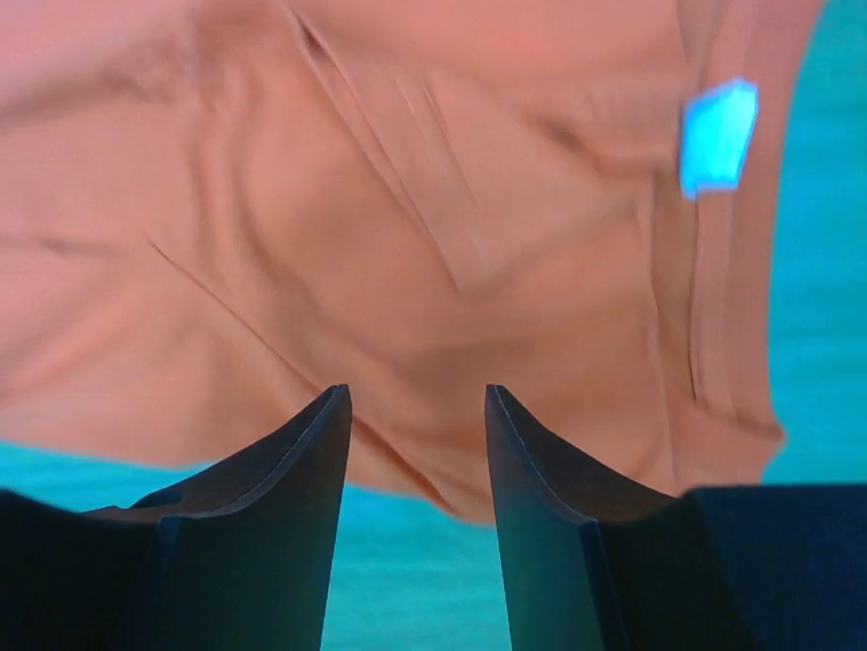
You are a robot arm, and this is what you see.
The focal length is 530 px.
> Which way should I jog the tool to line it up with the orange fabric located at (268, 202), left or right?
Left.
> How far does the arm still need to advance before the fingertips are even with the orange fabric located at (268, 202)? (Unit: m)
0.081 m.
